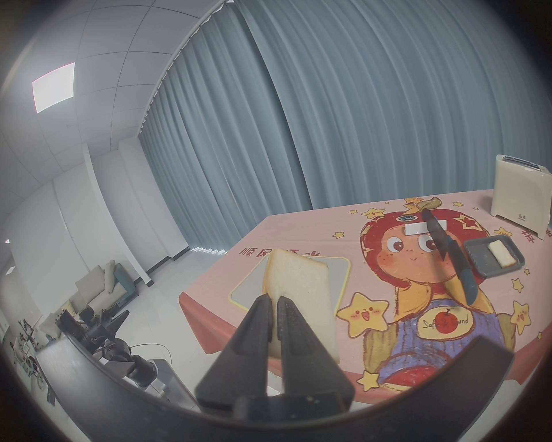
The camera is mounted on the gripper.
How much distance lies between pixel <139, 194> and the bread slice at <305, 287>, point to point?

144.1 inches

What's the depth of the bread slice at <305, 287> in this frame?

3.8 inches

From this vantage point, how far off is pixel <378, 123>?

27.7 inches

